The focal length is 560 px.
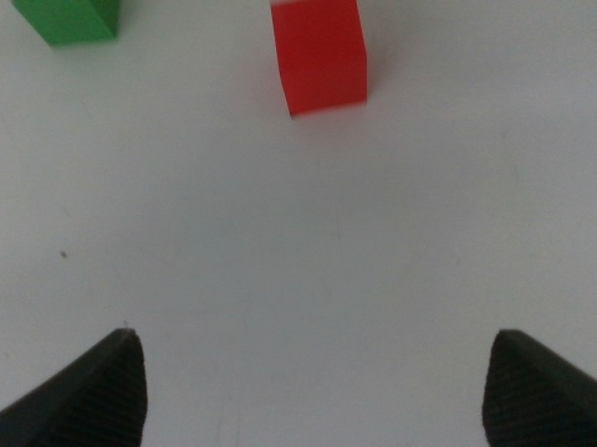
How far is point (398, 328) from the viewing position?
315 mm

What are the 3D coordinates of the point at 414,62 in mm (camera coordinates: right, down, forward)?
(75, -104, 369)

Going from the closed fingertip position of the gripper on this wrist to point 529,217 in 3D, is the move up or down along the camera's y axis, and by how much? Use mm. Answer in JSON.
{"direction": "up", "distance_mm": 36}

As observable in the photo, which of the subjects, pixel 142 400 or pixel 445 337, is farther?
pixel 445 337

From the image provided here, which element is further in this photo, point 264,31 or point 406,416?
point 264,31

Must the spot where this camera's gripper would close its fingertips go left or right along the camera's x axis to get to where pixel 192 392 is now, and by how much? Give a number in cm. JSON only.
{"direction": "left", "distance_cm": 6.2}

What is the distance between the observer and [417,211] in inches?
13.23

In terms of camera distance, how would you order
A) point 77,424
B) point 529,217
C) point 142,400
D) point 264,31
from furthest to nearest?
point 264,31 → point 529,217 → point 142,400 → point 77,424

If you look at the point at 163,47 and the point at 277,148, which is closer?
the point at 277,148

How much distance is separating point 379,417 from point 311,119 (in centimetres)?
18.4

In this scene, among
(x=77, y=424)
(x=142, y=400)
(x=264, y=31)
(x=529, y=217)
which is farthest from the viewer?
(x=264, y=31)

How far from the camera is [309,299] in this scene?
1.068 ft

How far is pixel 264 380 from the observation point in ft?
1.026

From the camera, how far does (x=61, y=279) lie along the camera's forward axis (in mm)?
345

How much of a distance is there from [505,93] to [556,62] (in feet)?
0.124

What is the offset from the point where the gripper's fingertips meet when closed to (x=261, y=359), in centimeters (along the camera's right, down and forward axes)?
(-2.3, 4.4, 19.8)

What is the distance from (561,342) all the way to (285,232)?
16.2 centimetres

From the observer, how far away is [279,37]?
32.3 centimetres

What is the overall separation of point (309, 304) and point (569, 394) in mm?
237

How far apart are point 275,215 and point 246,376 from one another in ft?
0.319

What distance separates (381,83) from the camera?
14.41 inches

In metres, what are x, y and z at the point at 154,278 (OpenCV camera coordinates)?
(-0.087, 0.034, 0.339)

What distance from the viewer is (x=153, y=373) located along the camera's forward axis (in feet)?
1.052

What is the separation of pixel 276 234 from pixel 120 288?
10.1 cm

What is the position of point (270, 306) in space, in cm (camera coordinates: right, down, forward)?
(-1.6, 4.8, 32.6)

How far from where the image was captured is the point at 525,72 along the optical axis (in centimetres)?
35.8

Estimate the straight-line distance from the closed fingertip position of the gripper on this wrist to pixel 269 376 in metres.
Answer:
0.202
